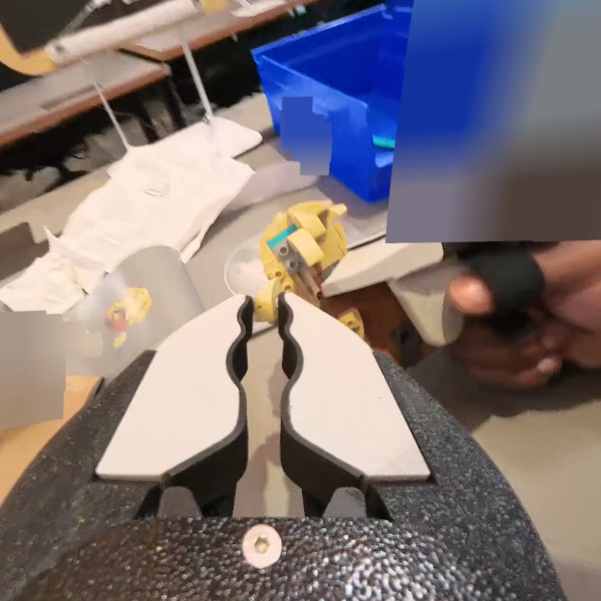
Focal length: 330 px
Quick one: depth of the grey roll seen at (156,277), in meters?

approximately 0.282 meters

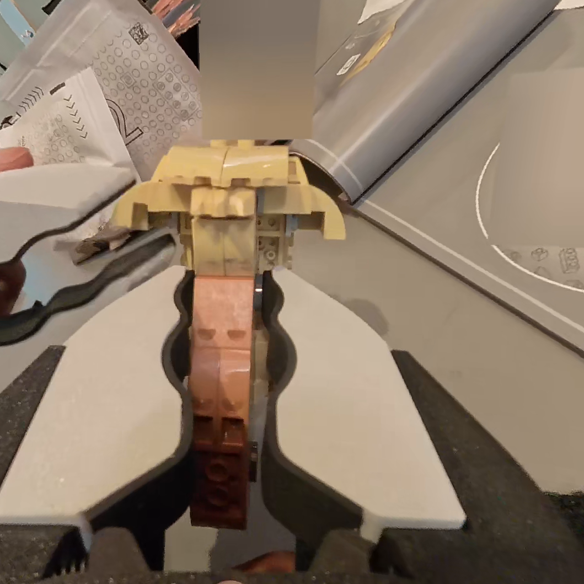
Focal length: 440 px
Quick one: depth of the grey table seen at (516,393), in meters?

approximately 0.148 meters

